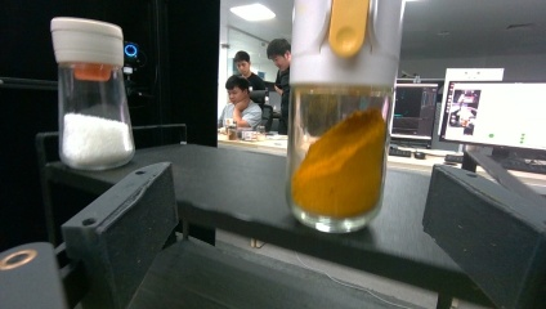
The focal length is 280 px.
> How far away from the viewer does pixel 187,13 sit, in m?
1.49 m
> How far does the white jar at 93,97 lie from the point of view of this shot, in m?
0.27 m
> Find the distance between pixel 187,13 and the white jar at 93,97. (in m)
1.44 m
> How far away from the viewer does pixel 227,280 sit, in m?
0.61 m
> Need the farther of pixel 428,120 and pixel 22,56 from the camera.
pixel 428,120
